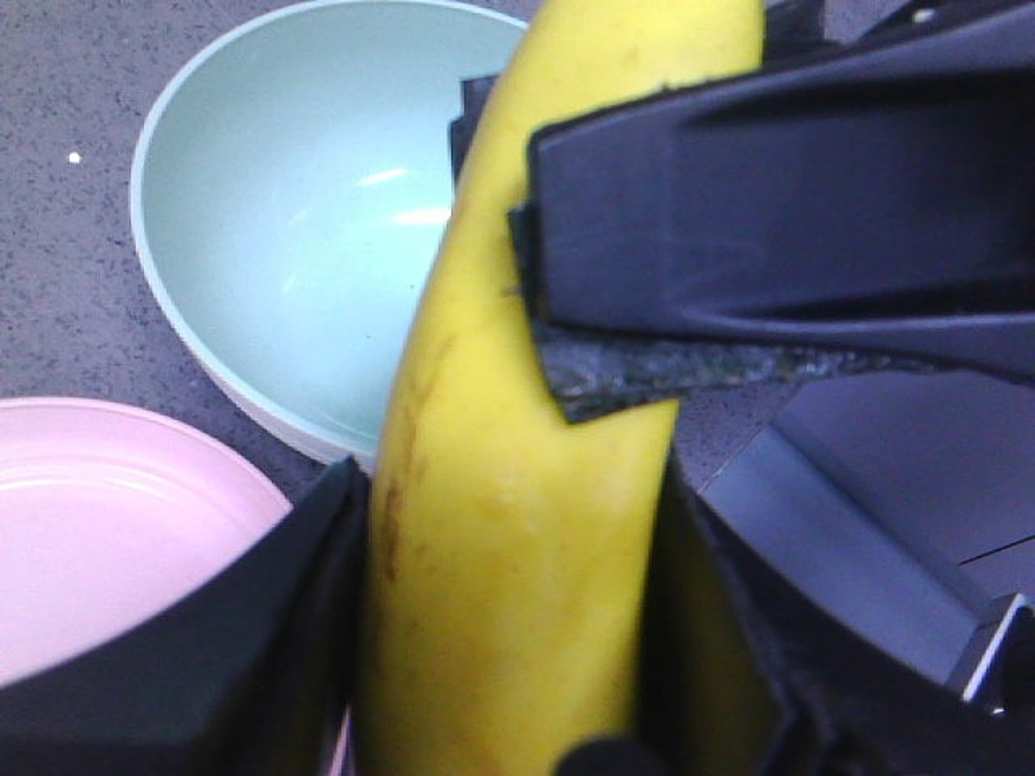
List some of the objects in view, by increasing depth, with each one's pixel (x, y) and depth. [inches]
- pink plate: [110, 514]; 10.9 in
- light blue bowl: [291, 183]; 13.2 in

